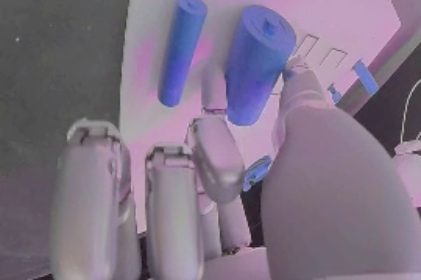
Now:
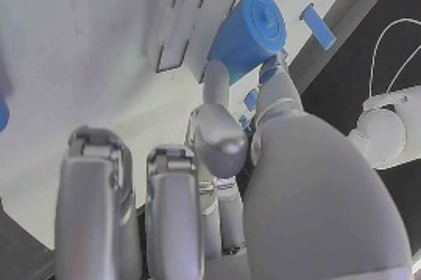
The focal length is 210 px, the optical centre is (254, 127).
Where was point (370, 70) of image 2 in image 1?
[402, 119]
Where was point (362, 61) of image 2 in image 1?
[394, 110]
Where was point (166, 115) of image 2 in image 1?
[247, 127]
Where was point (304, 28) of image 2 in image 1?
[353, 76]
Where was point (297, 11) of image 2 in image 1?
[350, 62]
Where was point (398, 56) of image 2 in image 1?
out of view
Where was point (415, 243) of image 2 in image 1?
out of view
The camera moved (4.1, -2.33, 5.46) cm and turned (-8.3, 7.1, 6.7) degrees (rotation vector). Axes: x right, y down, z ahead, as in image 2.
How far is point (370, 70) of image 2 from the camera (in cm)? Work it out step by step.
In image 1: (402, 119)
Lens distortion: too large to triangulate
Estimated depth: about 65.2 cm
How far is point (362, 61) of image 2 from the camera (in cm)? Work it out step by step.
In image 1: (394, 110)
Lens distortion: too large to triangulate
Estimated depth: about 66.3 cm
